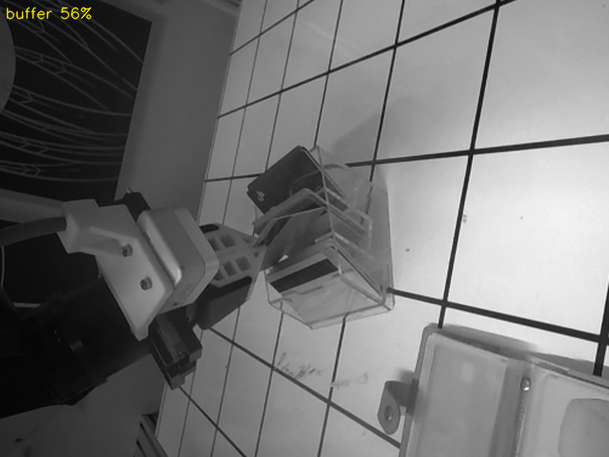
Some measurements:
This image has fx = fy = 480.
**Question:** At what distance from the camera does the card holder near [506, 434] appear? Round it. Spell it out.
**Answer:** Twenty-four centimetres

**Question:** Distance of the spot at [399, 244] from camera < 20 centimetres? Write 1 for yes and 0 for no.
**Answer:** 0

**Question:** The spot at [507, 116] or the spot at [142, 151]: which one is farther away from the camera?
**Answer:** The spot at [142, 151]

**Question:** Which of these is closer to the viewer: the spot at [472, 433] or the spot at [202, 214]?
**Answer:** The spot at [472, 433]

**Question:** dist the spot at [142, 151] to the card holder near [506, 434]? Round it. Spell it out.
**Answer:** Sixty-eight centimetres

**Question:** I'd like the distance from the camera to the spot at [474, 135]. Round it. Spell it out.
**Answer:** Thirty-one centimetres

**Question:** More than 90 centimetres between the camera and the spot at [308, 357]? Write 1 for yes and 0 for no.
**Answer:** 0

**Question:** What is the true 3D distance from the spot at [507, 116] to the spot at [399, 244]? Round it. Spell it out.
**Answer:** Eleven centimetres

